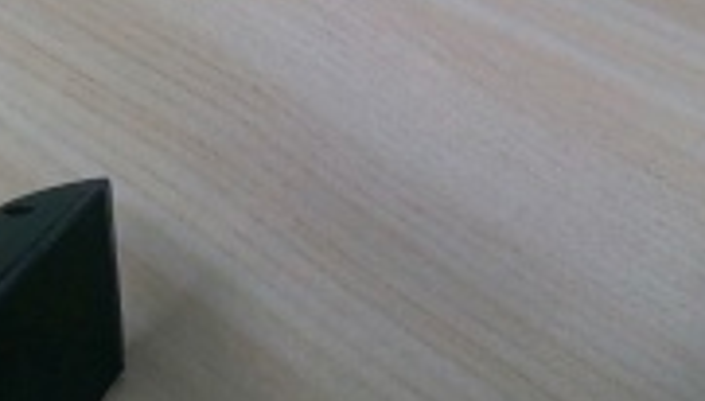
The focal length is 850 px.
| the spot at x=290, y=313 camera range (centimetres) | 10.5 |
| Euclidean the spot at x=72, y=95–the spot at x=290, y=313 (centimetres) | 4.5 |
| the spot at x=430, y=290 distance to camera (centimetres) | 10.6 |
| the spot at x=547, y=336 depth (from camera) (centimetres) | 10.3 |
| distance from the spot at x=516, y=60 to the spot at x=118, y=321 (centimetres) | 6.4 |
| range to the spot at x=625, y=87 (centimetres) | 11.8 |
